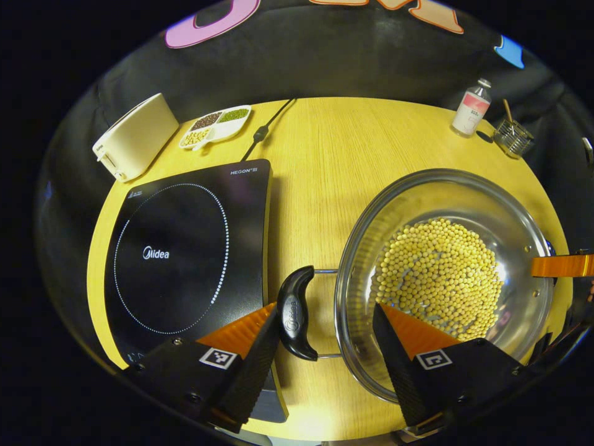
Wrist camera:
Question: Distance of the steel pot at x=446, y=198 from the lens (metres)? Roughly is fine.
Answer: 0.17

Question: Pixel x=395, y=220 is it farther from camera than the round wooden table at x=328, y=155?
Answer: No.

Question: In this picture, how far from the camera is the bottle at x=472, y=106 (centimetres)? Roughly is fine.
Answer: 20

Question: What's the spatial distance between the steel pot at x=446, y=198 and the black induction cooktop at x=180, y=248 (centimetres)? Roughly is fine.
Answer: 29

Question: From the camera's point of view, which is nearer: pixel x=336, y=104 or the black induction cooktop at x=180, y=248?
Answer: black induction cooktop at x=180, y=248

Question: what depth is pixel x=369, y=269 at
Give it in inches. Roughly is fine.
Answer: 7

